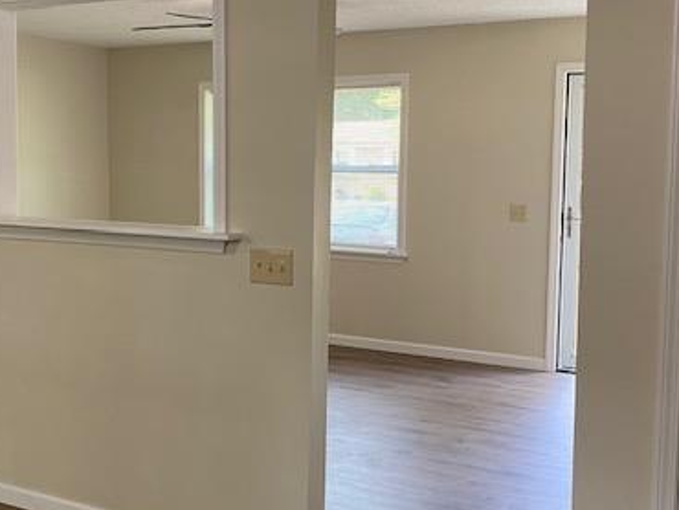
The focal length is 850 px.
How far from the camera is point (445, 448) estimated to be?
4.37m

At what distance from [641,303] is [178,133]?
18.5 ft

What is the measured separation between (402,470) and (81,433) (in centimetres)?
151

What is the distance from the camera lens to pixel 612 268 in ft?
7.88

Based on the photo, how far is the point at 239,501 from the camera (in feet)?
9.98

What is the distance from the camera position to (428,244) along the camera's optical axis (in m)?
6.44

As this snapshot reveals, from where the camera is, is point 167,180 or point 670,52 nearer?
point 670,52

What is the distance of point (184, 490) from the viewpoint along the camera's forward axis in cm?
315

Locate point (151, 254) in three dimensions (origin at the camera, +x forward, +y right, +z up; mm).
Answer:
(3129, -697, 4)

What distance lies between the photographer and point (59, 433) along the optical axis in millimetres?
3428

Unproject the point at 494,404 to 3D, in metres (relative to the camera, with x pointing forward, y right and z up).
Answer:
(5.18, 0.93, -0.90)

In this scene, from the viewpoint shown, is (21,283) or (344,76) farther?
(344,76)

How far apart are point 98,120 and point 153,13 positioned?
2.31 m

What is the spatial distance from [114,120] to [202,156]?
1029 millimetres

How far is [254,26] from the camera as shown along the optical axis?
9.37 feet

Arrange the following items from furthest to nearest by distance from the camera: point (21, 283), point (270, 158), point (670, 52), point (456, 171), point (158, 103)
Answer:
1. point (158, 103)
2. point (456, 171)
3. point (21, 283)
4. point (270, 158)
5. point (670, 52)

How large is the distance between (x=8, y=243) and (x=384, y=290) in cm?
361

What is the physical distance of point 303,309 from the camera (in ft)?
9.39

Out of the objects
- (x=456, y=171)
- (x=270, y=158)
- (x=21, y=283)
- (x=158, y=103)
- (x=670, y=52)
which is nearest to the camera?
(x=670, y=52)

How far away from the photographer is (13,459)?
11.6 feet

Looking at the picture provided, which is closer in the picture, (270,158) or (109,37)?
(270,158)

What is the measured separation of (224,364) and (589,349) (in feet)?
4.14

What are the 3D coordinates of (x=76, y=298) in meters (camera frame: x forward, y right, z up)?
(3.33, -1.04, -0.17)
